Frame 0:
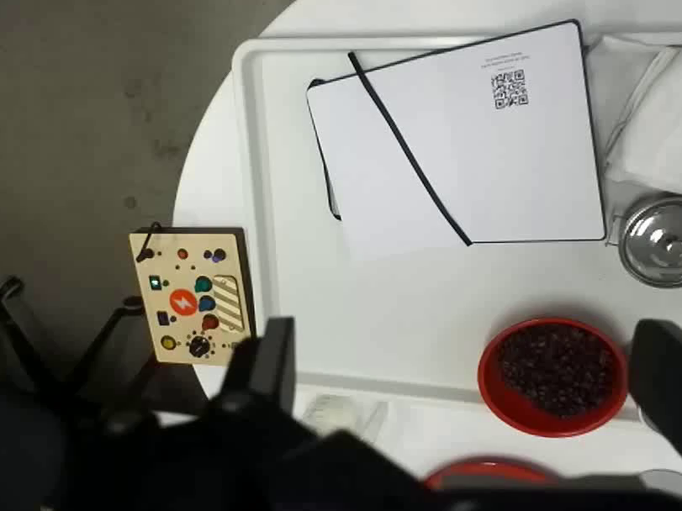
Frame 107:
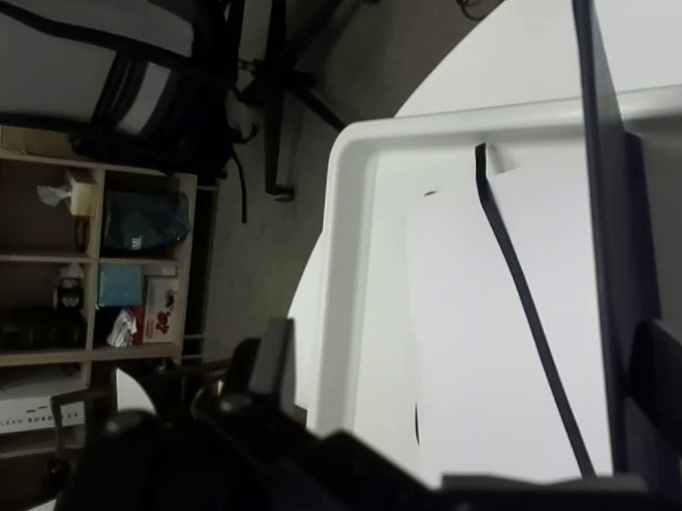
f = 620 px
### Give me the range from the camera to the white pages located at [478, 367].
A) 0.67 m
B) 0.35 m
B

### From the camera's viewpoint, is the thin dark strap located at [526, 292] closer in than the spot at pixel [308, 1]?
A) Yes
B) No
A

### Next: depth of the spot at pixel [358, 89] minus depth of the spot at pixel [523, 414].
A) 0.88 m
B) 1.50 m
B

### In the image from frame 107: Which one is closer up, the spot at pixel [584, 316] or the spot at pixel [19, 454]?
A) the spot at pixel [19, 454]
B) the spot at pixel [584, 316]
B

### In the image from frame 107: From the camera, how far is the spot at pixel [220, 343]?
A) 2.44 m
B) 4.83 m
A

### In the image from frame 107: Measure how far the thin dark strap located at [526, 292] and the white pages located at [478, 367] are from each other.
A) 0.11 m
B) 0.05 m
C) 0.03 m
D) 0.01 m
B

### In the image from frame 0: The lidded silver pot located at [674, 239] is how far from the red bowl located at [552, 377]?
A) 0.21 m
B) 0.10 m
A

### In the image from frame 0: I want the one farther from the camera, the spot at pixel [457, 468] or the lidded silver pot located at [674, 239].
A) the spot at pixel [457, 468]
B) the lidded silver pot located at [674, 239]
A

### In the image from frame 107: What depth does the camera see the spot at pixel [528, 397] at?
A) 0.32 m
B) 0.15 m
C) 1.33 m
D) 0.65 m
A

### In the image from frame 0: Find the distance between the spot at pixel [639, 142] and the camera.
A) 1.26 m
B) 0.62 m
B

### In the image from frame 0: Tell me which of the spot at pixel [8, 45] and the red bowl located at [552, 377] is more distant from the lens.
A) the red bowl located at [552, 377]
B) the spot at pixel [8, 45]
B

